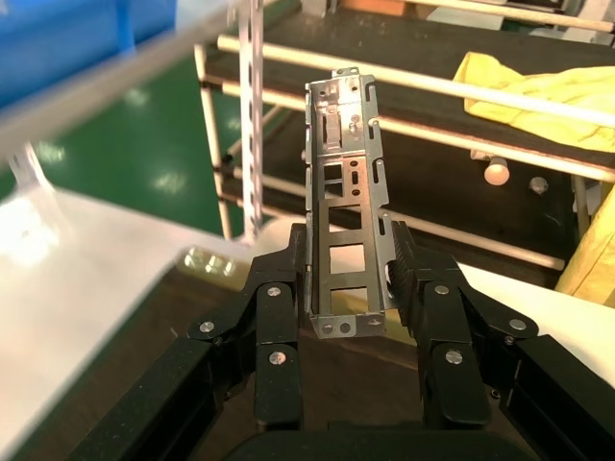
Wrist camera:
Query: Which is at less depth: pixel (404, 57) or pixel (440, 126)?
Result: pixel (440, 126)
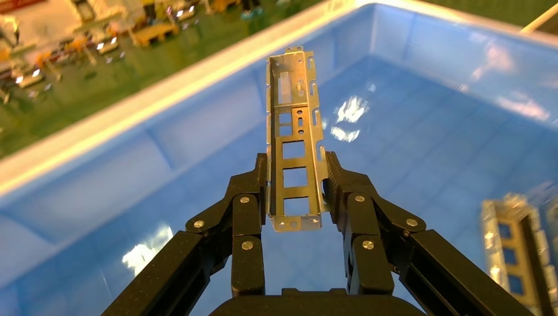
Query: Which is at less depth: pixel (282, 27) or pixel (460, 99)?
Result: pixel (460, 99)
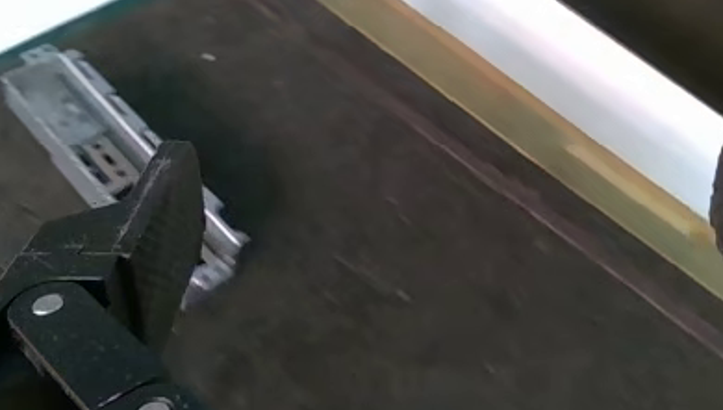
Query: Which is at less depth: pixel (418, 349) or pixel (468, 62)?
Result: pixel (418, 349)
